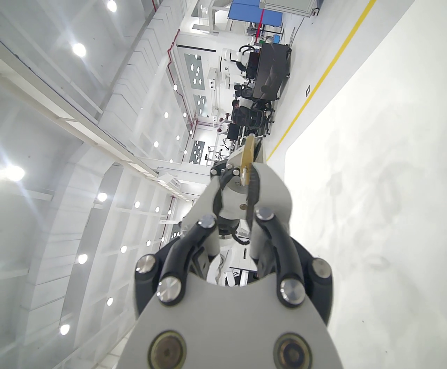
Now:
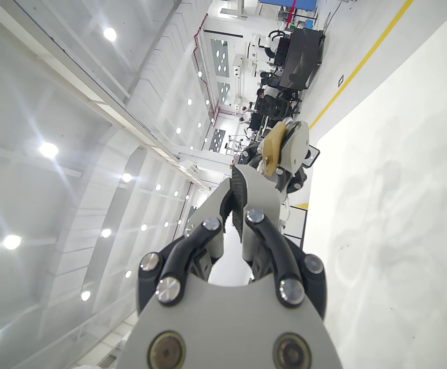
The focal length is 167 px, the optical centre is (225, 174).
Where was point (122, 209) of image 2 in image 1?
[99, 231]
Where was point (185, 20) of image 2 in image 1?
[157, 35]
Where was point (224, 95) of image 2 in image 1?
[201, 107]
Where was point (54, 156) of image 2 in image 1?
[20, 179]
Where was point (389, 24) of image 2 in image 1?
[347, 36]
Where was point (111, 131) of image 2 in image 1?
[83, 149]
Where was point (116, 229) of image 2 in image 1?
[93, 253]
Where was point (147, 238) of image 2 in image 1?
[129, 260]
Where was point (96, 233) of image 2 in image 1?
[72, 260]
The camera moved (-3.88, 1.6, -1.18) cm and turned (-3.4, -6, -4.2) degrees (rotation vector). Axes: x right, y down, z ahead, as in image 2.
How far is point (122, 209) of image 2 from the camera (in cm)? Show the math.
Match in image 1: (99, 231)
Lens distortion: too large to triangulate
Depth by eye ≈ 393.5 cm
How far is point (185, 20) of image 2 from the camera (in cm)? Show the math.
Match in image 1: (157, 35)
Lens distortion: too large to triangulate
Depth by eye ≈ 482.6 cm
